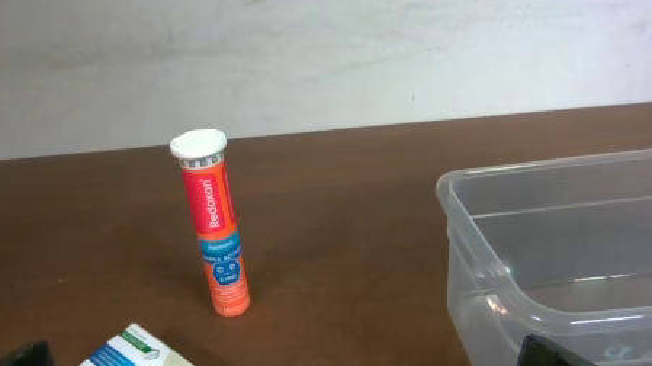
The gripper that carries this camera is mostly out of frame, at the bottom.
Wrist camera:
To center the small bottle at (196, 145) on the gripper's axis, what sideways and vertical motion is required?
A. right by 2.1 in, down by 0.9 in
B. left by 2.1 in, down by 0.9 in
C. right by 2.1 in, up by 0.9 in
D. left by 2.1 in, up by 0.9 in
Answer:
B
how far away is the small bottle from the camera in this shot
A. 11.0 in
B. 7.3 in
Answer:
A
